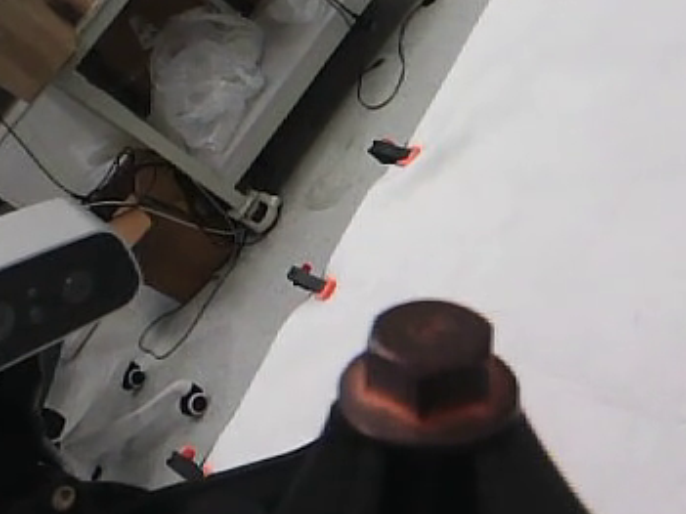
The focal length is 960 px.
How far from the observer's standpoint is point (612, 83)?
25.21 inches

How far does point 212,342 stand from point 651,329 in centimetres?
202.3

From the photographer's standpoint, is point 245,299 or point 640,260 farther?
point 245,299

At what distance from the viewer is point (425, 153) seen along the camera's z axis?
76.6 centimetres

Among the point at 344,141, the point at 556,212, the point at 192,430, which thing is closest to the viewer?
the point at 556,212

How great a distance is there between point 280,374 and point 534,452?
2.140ft

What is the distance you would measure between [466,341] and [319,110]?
2716 millimetres

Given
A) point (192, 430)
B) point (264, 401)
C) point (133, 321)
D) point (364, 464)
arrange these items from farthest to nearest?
point (133, 321), point (192, 430), point (264, 401), point (364, 464)

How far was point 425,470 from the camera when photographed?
10.1cm

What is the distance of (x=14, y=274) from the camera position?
15.9cm

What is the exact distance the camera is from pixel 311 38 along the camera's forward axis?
2.62m

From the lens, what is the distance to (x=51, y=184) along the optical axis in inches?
109.07

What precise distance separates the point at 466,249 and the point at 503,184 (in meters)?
0.05

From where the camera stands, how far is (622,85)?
63.2 cm

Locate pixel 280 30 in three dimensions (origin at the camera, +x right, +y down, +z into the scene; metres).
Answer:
(-0.182, -0.657, 2.778)

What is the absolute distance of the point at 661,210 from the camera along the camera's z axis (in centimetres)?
54.5

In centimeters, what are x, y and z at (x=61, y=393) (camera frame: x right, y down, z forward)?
(-80.8, 39.0, 293.0)

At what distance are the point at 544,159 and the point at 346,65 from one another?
223.1cm

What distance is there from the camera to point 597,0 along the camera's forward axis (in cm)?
70.6

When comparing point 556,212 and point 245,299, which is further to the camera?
point 245,299

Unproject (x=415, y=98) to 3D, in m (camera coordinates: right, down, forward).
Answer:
(0.182, -0.400, 2.414)

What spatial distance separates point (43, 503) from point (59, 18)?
2.27 meters

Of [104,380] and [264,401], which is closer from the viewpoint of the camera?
[264,401]
